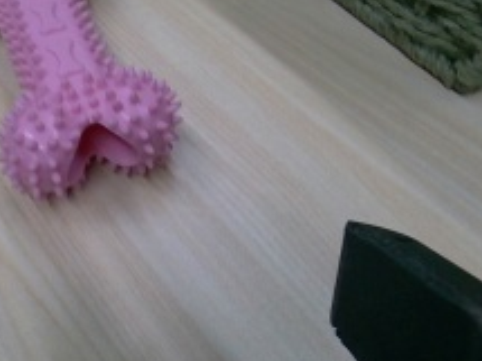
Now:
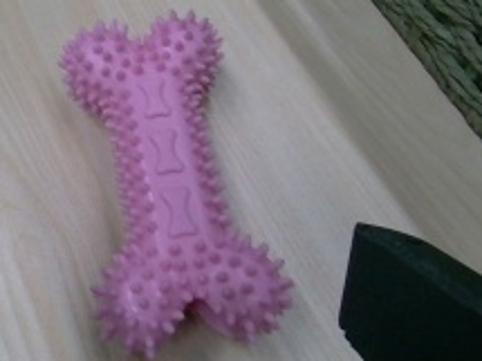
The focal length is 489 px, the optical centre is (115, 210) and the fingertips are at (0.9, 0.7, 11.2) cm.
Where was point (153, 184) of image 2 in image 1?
[39, 42]
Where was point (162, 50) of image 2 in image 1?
out of view
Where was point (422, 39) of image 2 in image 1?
out of view
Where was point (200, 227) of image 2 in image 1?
[86, 66]
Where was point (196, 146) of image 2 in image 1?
[74, 11]
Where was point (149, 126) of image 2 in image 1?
[30, 2]
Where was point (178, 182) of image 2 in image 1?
[61, 37]
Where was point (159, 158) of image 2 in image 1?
[42, 23]
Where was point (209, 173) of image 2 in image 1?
[90, 31]
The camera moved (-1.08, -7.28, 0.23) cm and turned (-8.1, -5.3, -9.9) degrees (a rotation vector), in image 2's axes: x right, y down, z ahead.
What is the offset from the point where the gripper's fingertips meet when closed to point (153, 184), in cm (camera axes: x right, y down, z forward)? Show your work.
Match in image 1: (39, 42)
Lens distortion: small
Without the rotation = (39, 42) rotated by (8.1, 5.3, 9.9) degrees = (119, -45)
Shift in y = -45 - 184 = -229 px
Pixels from centre = -45 - 210 = -255 px
Depth = (focal length × move down - pixels from centre × move ahead) / shift = (489 × (-7.28) - (-255) × 0.23) / (-229) = (-3559.92 - (-58.65)) / (-229) = -3501.27 / (-229) = 15.3 cm
Right of the camera = (x - centre x) × depth / focal length = (153 - 115) × 15.3 / 489 = 1.2 cm
Down from the camera = (y - centre y) × depth / focal length = (184 - 210) × 15.3 / 489 = -0.8 cm
From the fingertips = (right, down, depth) - fingertips = (1.2, -0.8, 15.3) - (0.9, 0.7, 11.2) = (0.3, -1.5, 4.1) cm
Is that point where the fingertips would close? no
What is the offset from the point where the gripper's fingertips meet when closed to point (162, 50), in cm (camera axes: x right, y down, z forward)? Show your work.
Match in image 1: out of view, so can't triangulate
Estimated depth ≈ 17.0 cm
Right of the camera = (x - centre x) × depth / focal length = (162 - 115) × 17.0 / 489 = 1.6 cm
Down from the camera = (y - centre y) × depth / focal length = (50 - 210) × 17.0 / 489 = -5.6 cm
From the fingertips = (right, down, depth) - fingertips = (1.6, -5.6, 17.0) - (0.9, 0.7, 11.2) = (0.7, -6.3, 5.8) cm
Is that point where the fingertips would close? no
